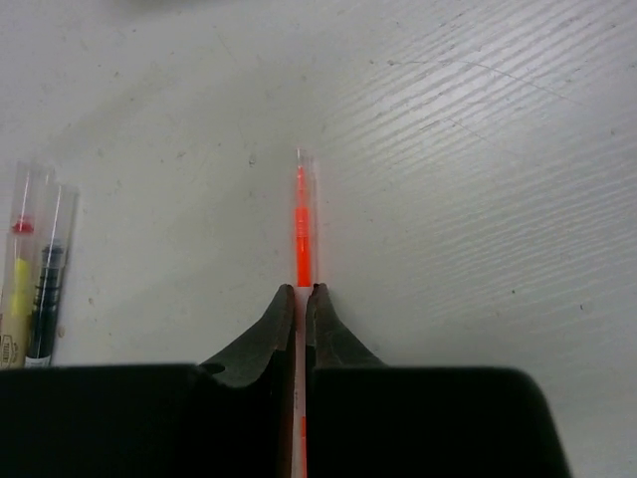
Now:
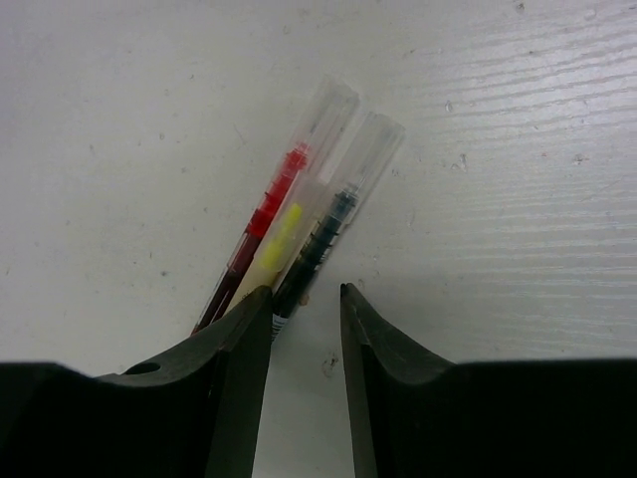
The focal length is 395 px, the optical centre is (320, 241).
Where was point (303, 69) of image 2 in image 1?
[9, 162]
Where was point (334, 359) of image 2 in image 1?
hidden
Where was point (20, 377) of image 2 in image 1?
on the gripper
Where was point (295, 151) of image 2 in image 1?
[17, 223]
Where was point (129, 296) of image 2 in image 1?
out of view
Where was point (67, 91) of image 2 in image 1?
out of view
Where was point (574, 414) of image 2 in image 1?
on the gripper
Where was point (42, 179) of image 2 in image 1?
out of view
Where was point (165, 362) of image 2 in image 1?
on the gripper
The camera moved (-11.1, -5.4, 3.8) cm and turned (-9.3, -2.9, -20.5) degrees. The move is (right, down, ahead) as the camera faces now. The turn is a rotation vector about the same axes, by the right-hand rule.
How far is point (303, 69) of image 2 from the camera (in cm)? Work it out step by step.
In image 1: (9, 162)
Lens distortion: small
Corrected for the turn = (9, 162) rotated by (9.3, 2.9, 20.5) degrees = (79, -8)
Parallax in x = 79 - 303 = -224 px
Pixels from centre = 79 - 320 = -241 px
Depth = (focal length * move right - pixels from centre * move ahead) / parallax = (395 * (-11.1) - (-241) * 3.8) / (-224) = (-4384.5 - (-915.8)) / (-224) = -3468.7 / (-224) = 15.5 cm
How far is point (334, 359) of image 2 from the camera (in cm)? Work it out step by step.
In image 1: hidden, so can't triangulate
Estimated depth ~ 15.4 cm
